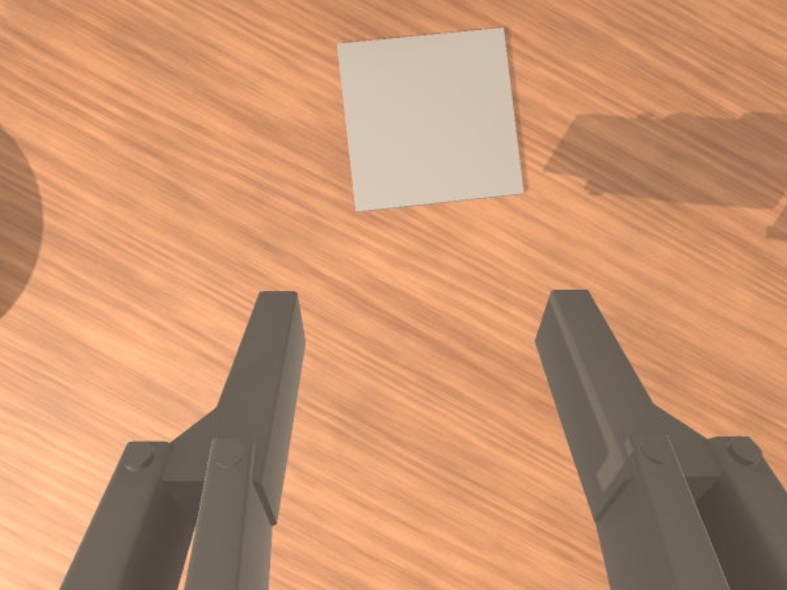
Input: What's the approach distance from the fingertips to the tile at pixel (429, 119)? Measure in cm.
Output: 12.5 centimeters
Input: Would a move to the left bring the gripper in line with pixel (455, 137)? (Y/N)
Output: N
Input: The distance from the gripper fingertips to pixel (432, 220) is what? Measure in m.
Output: 0.103 meters
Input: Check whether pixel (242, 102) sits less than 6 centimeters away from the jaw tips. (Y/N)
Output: N
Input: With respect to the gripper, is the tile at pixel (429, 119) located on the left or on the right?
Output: right
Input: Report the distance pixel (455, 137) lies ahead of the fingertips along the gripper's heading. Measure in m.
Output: 0.120 meters
